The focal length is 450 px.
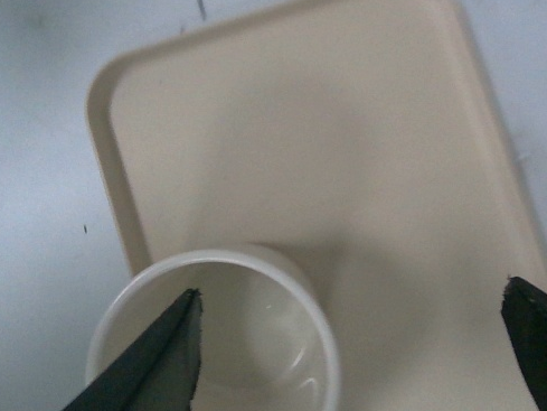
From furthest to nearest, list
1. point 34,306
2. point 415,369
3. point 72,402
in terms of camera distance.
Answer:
point 34,306 > point 415,369 > point 72,402

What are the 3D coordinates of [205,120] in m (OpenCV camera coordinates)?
(-0.040, -0.050, 0.264)

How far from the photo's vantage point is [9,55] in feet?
0.904

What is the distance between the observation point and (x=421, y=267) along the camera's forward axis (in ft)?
0.823

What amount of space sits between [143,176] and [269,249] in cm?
8.5

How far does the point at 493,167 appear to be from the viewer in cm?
24.8

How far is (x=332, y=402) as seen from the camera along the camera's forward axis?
6.81 inches

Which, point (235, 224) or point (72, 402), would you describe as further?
point (235, 224)

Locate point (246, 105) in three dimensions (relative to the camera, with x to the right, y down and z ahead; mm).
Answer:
(-16, -59, 263)

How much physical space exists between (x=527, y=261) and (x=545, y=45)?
0.128m

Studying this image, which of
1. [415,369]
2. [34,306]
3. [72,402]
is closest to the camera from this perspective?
[72,402]

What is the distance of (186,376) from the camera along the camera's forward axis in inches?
3.59

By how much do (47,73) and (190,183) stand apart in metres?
0.111

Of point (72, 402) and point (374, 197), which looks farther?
point (374, 197)

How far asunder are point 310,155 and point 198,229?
78mm

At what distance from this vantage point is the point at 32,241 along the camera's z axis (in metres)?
0.270

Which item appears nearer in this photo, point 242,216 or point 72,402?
point 72,402

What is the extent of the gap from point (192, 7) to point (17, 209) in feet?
0.524

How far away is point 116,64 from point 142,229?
0.099m

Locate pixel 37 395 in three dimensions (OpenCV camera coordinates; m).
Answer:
(-0.137, 0.111, 0.268)

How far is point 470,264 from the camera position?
24.9cm

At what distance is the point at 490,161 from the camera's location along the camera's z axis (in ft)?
0.816

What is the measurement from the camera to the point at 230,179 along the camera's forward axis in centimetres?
26.2
